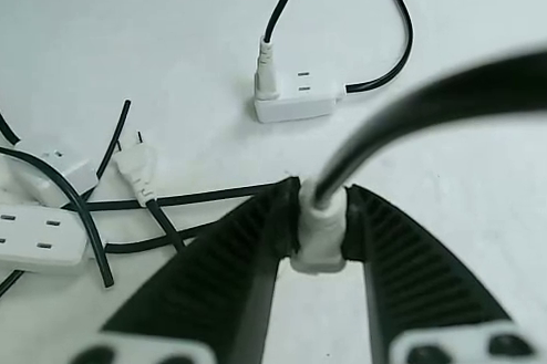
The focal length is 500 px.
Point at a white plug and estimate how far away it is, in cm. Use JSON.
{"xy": [31, 238], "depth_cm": 24.6}
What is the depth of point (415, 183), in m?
0.279
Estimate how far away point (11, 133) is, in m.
0.307
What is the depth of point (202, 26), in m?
0.362
